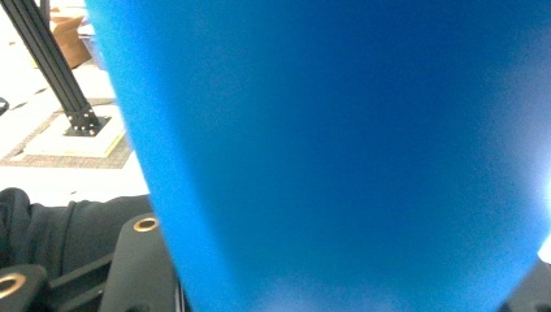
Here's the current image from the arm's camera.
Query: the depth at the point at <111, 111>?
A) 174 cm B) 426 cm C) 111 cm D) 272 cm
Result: A)
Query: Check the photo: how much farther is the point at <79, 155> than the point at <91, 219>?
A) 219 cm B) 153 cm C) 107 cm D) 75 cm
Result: C)
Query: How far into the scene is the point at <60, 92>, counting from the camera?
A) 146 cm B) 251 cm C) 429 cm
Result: A)
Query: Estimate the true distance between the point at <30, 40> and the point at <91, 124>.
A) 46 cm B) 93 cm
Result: A)
